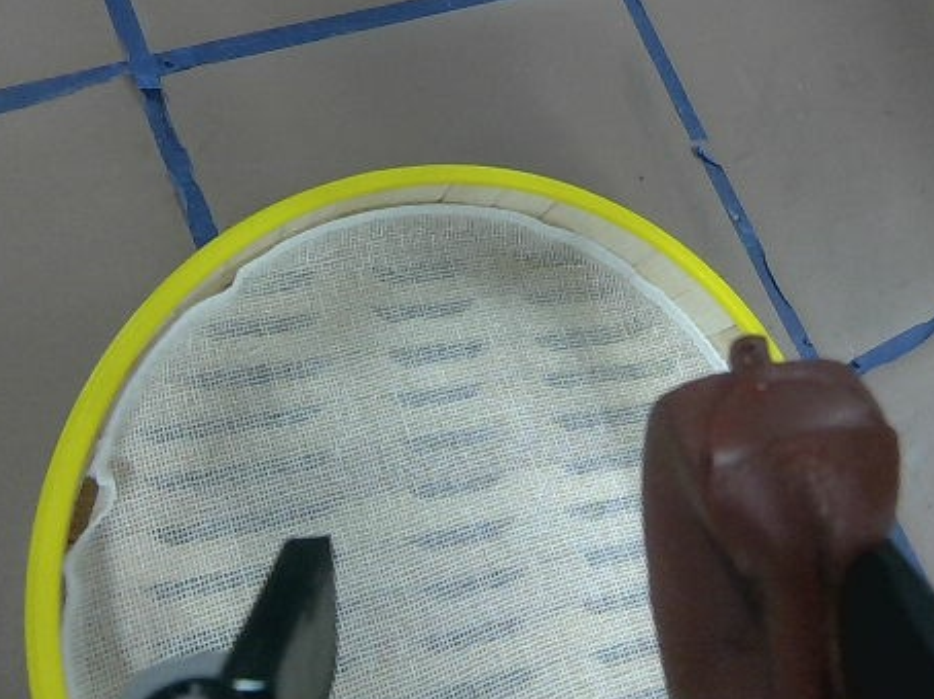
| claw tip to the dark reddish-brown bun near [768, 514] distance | 3.4 cm |
